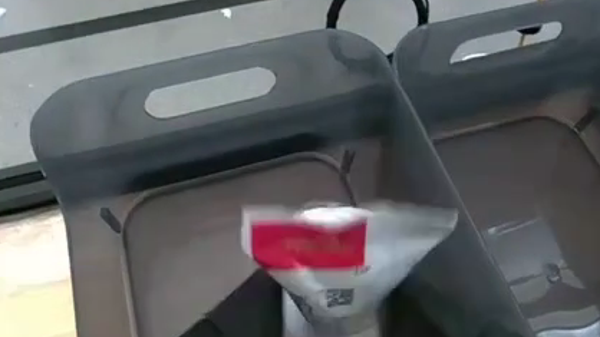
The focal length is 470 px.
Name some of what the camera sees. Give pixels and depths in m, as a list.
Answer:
- red label (316, 251): 0.071 m

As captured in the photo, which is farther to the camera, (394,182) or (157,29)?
(157,29)

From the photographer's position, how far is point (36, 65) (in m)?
1.46

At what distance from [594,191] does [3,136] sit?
1.48m

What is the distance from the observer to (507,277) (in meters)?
0.23

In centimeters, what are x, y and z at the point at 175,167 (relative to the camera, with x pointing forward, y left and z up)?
(23.7, 6.4, 0.1)

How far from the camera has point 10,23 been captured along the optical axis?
155.1cm

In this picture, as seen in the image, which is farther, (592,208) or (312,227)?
(592,208)

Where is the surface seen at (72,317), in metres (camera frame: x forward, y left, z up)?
(0.212, 0.108, -0.071)

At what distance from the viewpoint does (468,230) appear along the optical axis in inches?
6.12

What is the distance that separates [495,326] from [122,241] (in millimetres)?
199

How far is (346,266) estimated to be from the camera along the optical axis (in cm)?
7.1

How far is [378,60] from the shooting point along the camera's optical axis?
0.19 m

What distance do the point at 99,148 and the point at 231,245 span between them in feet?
0.26

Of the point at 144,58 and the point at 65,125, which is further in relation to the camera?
the point at 144,58

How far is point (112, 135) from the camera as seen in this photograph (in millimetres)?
194

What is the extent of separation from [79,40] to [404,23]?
103.9 cm

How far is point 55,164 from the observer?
0.18 metres
